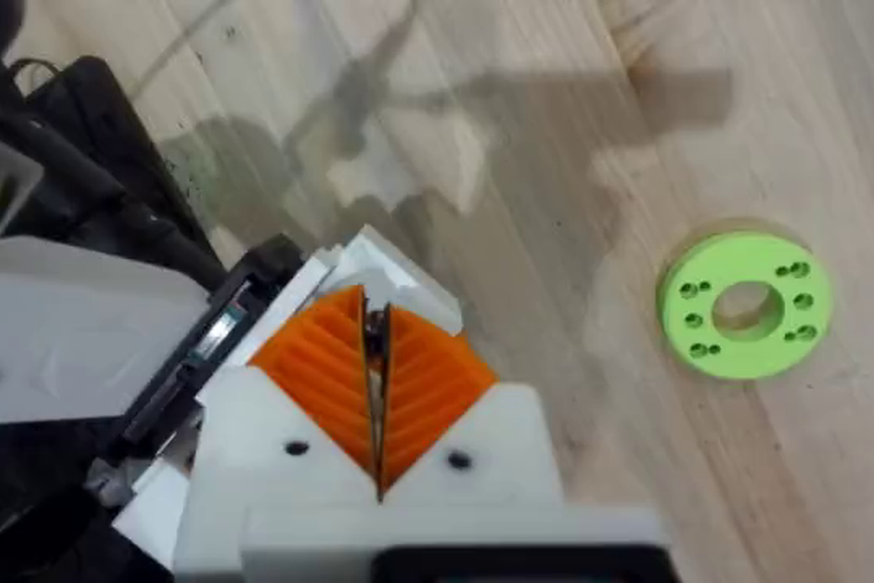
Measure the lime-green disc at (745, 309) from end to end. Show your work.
Physical size: about 8.7 cm
Endpoints: (745, 232), (745, 378)
Size in pixels = 378 - 232 = 146 px
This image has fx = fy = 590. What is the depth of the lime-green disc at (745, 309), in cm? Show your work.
Distance = focal length * physical size / size in pixels = 590 * 8.7 / 146 = 35.2 cm
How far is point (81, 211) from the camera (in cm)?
21.0
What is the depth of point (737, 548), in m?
0.401
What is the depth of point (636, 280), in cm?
36.7
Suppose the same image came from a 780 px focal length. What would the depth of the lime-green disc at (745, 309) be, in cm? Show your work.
Distance = focal length * physical size / size in pixels = 780 * 8.7 / 146 = 46.5 cm
